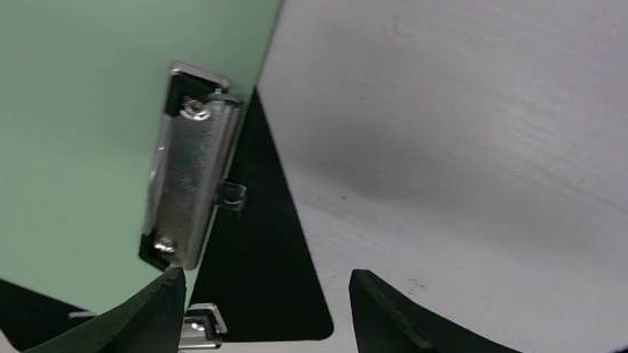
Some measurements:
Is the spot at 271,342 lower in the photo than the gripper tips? yes
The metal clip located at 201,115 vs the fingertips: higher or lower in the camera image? higher
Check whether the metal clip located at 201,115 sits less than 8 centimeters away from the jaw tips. yes
